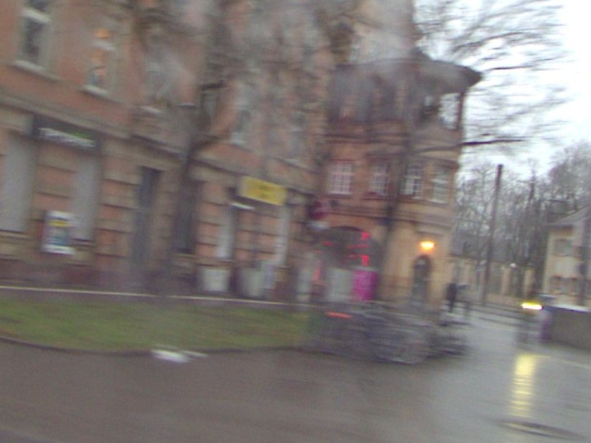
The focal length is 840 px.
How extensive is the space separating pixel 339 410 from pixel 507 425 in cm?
191

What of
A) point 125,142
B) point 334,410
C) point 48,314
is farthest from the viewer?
point 125,142

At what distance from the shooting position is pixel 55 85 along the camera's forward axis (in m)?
21.2

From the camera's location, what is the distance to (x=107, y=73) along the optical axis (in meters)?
23.7

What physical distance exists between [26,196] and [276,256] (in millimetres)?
13319

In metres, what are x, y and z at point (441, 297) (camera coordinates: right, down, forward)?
(7.74, 3.94, 45.41)

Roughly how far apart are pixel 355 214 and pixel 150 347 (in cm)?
3460

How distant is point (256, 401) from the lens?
8.50 metres

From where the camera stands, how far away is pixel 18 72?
20.0 meters

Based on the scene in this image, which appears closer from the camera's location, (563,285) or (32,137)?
(32,137)

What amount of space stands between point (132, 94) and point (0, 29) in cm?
518

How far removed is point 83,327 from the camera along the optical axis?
12038mm

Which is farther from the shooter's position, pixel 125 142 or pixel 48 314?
pixel 125 142

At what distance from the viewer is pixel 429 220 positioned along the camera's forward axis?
4377 cm

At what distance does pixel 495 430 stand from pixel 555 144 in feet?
66.6

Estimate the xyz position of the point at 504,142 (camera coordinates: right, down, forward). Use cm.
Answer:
(668, -241, 2759)

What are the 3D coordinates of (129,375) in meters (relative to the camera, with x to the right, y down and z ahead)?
(-1.85, 1.64, 9.21)

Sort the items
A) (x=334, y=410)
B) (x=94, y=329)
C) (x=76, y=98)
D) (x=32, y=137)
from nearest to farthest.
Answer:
1. (x=334, y=410)
2. (x=94, y=329)
3. (x=32, y=137)
4. (x=76, y=98)

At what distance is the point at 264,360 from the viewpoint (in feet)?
40.7

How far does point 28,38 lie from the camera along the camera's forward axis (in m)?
22.6

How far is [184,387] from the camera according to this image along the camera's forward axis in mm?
8690

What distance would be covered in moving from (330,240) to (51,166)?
17395 mm

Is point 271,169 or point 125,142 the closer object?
point 125,142
